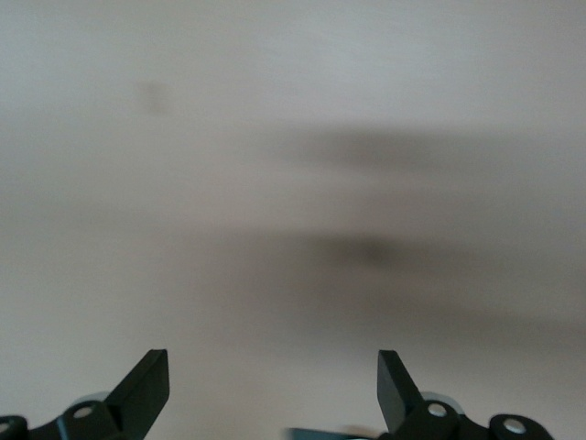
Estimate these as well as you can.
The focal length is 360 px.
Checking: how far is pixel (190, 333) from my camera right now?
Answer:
Approx. 444mm.
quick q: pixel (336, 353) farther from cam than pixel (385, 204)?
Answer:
Yep.
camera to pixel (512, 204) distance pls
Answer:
Approx. 309mm.
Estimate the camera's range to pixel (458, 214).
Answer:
Approx. 322mm.
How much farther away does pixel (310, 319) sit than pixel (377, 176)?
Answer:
Approx. 71mm.
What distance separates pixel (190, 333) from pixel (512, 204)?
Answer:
Approx. 381mm.
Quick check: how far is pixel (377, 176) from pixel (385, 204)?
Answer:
Approx. 28mm.
